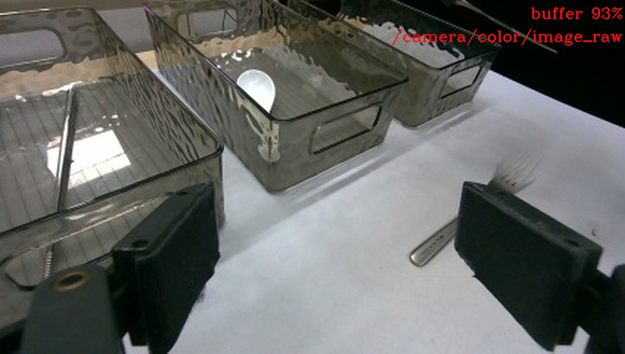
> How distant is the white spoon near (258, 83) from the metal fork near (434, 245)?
~24.8 centimeters
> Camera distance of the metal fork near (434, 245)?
Close to 25.7 centimeters.
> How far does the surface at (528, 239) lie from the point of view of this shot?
Roughly 7.1 centimeters.
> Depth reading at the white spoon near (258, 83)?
36.1 centimeters from the camera.
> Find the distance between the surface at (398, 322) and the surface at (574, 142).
37.2 centimeters or so.
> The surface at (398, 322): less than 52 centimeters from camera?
yes
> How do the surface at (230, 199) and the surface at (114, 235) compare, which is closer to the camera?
Closer: the surface at (114, 235)
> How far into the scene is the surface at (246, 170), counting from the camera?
That's 29.1 centimeters.
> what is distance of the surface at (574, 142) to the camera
Estimated at 40.9 centimeters.
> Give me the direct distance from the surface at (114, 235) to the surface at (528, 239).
That's roughly 24.3 centimeters.
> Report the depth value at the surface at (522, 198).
Depth: 31.6 centimeters.
